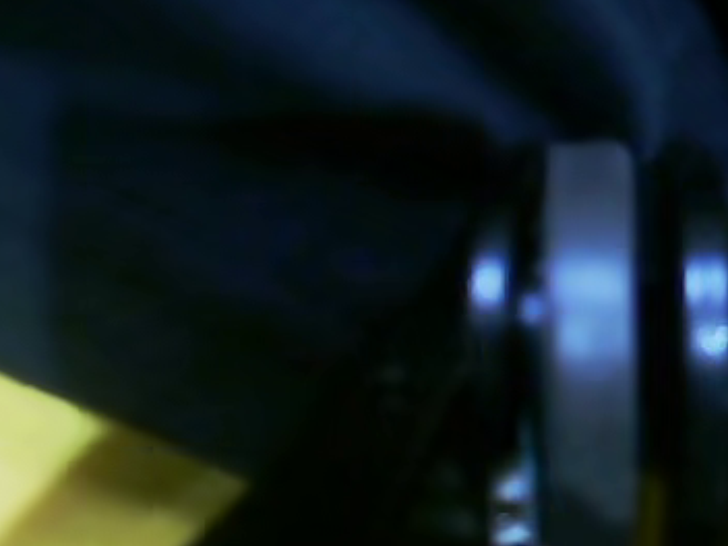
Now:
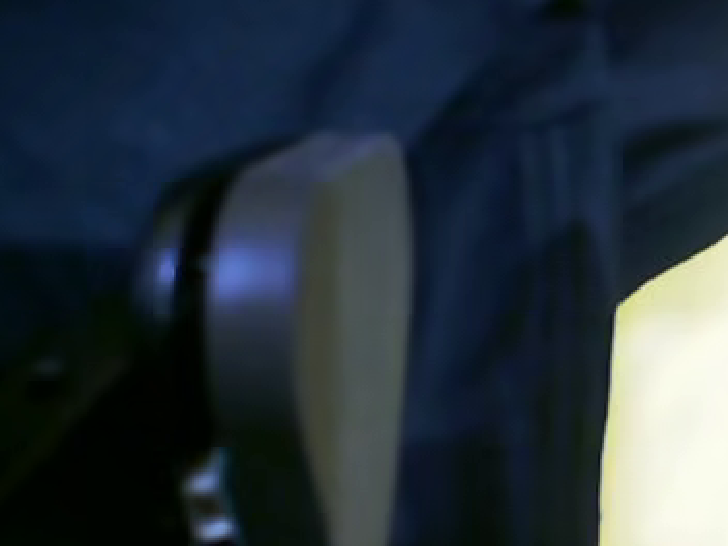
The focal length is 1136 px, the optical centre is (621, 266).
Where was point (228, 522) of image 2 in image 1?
on the gripper
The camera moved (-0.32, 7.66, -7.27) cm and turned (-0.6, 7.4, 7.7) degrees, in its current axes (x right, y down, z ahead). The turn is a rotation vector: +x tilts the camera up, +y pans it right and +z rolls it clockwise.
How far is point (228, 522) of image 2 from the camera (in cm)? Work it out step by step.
In image 1: it moves with the camera, so can't triangulate
Depth by eye ≈ 8.7 cm
